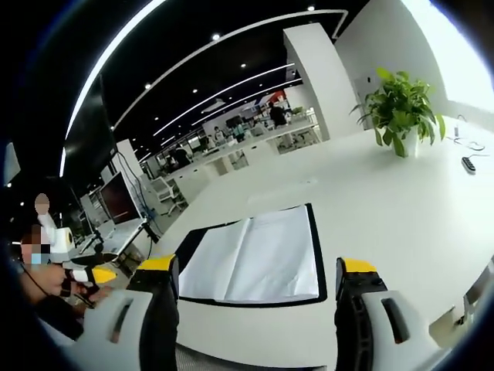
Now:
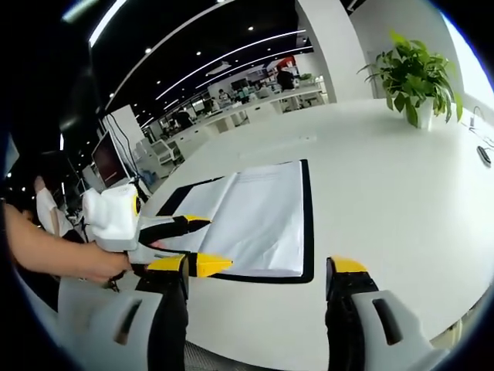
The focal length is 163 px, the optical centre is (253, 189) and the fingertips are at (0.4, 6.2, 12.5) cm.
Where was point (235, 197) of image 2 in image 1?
[253, 242]
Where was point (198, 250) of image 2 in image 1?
[228, 288]
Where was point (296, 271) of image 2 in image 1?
[314, 294]
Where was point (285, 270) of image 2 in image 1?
[306, 294]
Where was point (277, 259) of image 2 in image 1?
[299, 287]
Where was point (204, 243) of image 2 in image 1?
[232, 282]
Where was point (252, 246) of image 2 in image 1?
[276, 280]
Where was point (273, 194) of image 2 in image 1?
[286, 236]
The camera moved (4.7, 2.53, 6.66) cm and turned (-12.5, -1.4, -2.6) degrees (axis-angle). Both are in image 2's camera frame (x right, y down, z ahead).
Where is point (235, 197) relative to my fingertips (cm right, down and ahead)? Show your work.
Same point in image 1: (253, 242)
Lens distortion: small
With the camera's turn undone = (253, 242) rotated by (12.5, 1.4, 2.6) degrees = (255, 205)
Parallax in x = 255 - 235 = 20 px
Pixels from centre = 255 - 253 = 2 px
Depth = (focal length × move right - pixels from centre × move ahead) / parallax = (163 × 4.7 - 2 × 6.66) / 20 = (766.1 - 13.32) / 20 = 752.78 / 20 = 37.6 cm
Right of the camera = (x - centre x) × depth / focal length = (235 - 253) × 37.6 / 163 = -4.2 cm
Down from the camera = (y - centre y) × depth / focal length = (197 - 189) × 37.6 / 163 = 1.8 cm
Offset = (right, down, depth) - fingertips = (-4.2, 1.8, 37.6) - (0.4, 6.2, 12.5) = (-4.6, -4.4, 25.1) cm
Would closing now pinch that exact spot? no
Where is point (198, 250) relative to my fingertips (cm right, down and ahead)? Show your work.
Same point in image 1: (228, 288)
Lens distortion: significant, but it mostly cancels in the depth
With the camera's turn undone = (228, 288) rotated by (12.5, 1.4, 2.6) degrees = (231, 243)
Parallax in x = 231 - 198 = 33 px
Pixels from centre = 231 - 253 = -22 px
Depth = (focal length × move right - pixels from centre × move ahead) / parallax = (163 × 4.7 - (-22) × 6.66) / 33 = (766.1 - (-146.52)) / 33 = 912.62 / 33 = 27.7 cm
Right of the camera ≈ -10.2 cm
Down from the camera ≈ 11.4 cm
Offset = (right, down, depth) - fingertips = (-10.2, 11.4, 27.7) - (0.4, 6.2, 12.5) = (-10.6, 5.2, 15.2) cm
Would closing now pinch that exact spot? no
